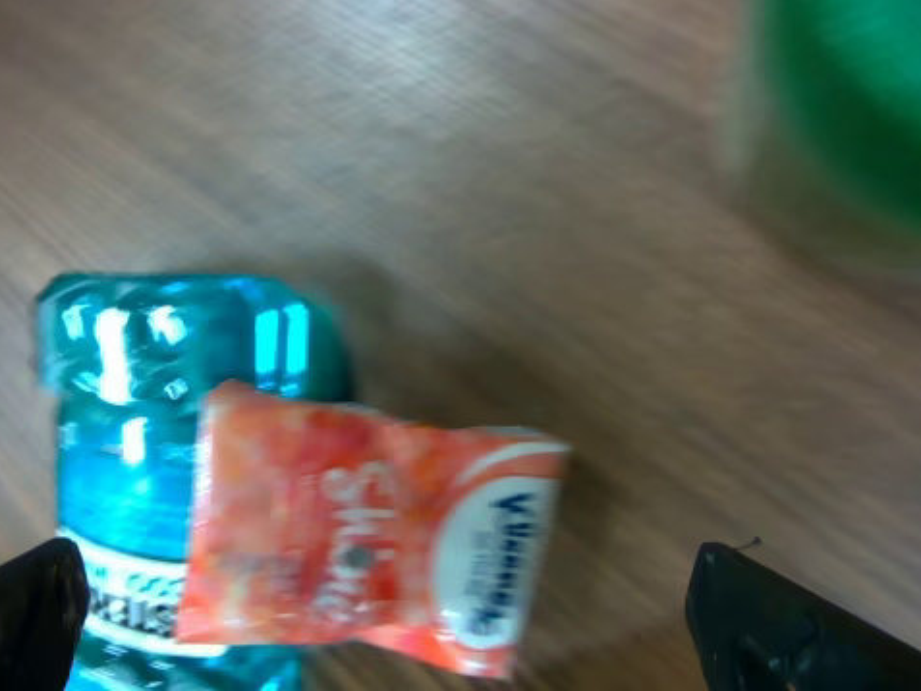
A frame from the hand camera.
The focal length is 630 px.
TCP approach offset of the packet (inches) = 0.9
